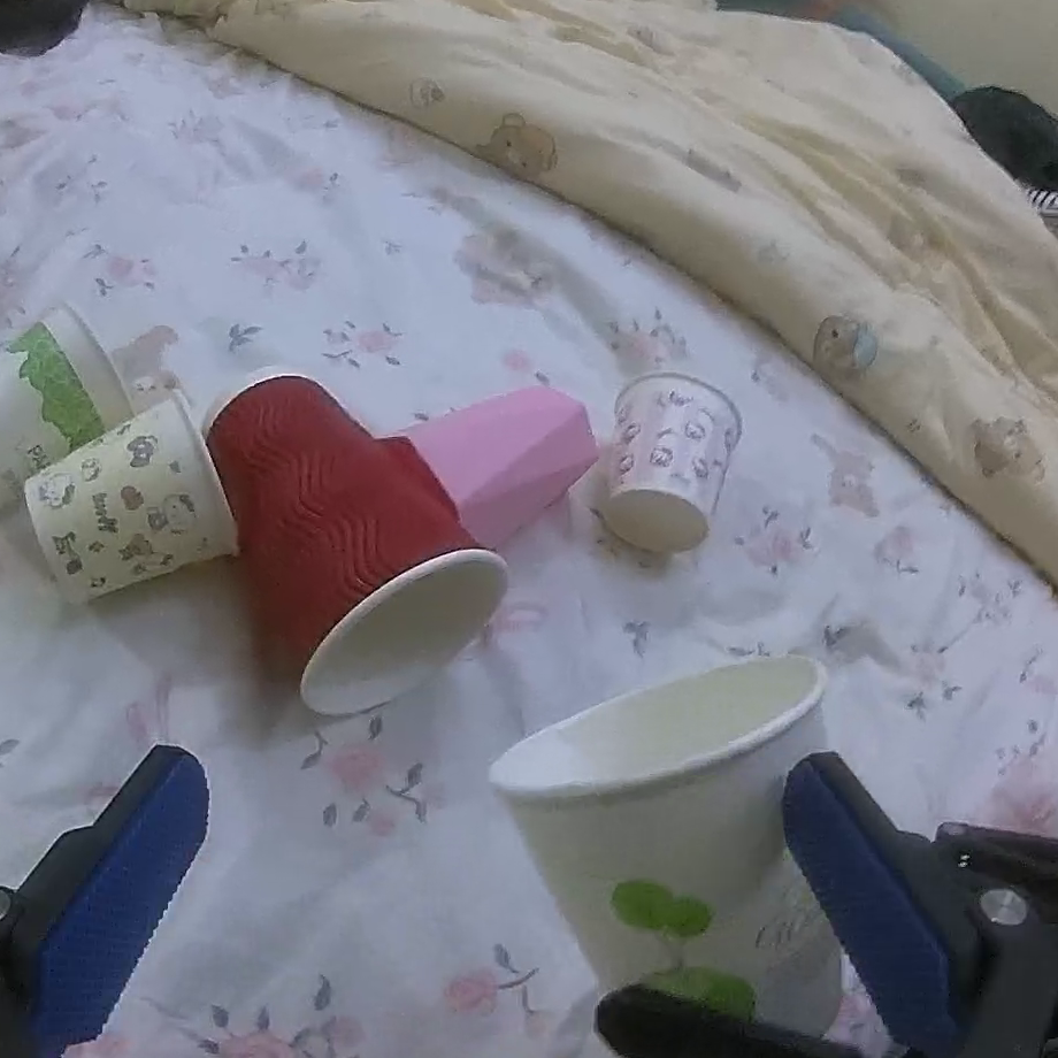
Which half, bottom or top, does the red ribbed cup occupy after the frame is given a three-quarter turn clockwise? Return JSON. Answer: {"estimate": "bottom"}
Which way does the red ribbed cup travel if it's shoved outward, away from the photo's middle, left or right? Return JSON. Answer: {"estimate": "left"}
